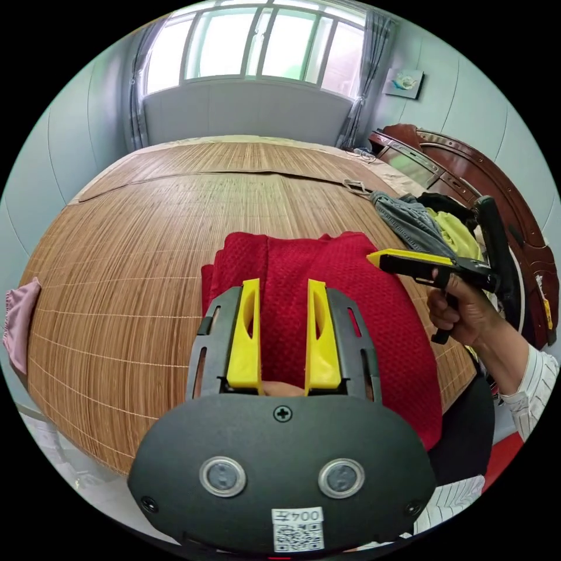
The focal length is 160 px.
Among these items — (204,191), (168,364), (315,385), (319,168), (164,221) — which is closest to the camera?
(315,385)

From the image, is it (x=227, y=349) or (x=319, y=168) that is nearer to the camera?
(x=227, y=349)

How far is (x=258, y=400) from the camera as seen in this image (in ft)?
0.162

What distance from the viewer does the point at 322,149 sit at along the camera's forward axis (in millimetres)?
1109

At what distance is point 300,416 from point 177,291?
0.277 metres

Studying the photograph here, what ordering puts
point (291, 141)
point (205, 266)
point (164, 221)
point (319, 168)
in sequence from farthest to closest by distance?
1. point (291, 141)
2. point (319, 168)
3. point (164, 221)
4. point (205, 266)

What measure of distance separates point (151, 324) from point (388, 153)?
7.177 ft

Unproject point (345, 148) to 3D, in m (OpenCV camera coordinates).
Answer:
(0.838, -1.823, 1.647)

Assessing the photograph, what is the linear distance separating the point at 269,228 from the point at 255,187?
0.730ft

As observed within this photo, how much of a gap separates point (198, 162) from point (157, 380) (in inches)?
33.31

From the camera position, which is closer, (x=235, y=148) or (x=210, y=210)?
(x=210, y=210)

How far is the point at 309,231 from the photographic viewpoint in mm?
392

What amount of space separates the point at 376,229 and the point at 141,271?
2.104 feet

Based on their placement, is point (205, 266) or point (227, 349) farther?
point (205, 266)

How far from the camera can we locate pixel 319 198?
1.672ft

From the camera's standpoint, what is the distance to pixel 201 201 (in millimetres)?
400

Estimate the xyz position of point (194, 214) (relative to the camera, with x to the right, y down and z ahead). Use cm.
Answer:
(-22.5, -17.9, 36.4)

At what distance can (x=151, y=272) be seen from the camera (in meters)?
0.255

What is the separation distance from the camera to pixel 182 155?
65.7cm

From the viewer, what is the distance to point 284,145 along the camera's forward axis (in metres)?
0.966

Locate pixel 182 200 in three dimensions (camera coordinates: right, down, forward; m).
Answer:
(-0.295, -0.247, 0.393)

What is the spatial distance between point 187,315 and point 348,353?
9.40 inches

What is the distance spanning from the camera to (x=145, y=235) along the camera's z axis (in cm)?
30.0
